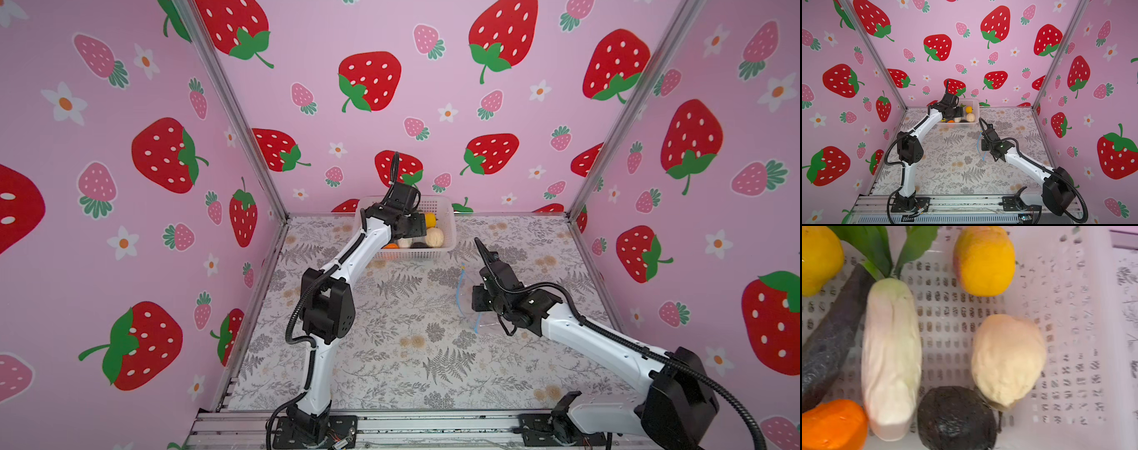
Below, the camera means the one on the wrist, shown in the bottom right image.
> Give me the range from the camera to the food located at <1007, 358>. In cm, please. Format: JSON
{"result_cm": 22.2}
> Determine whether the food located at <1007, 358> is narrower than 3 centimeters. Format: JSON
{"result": false}
